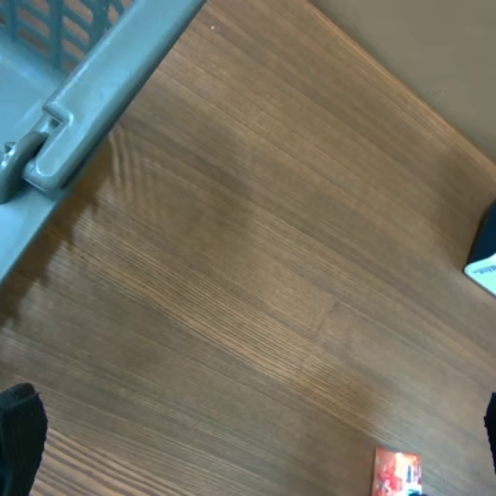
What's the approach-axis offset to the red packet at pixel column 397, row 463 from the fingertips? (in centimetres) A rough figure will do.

25 cm

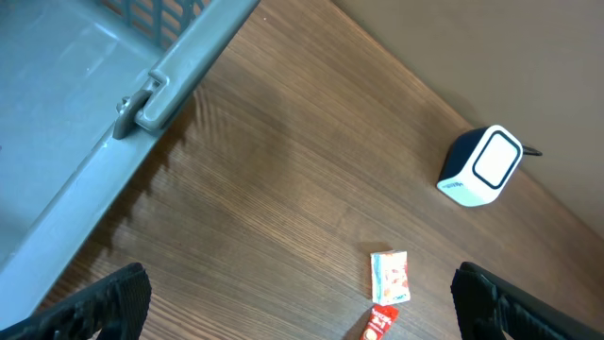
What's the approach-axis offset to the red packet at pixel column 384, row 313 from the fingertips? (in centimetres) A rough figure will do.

24 cm

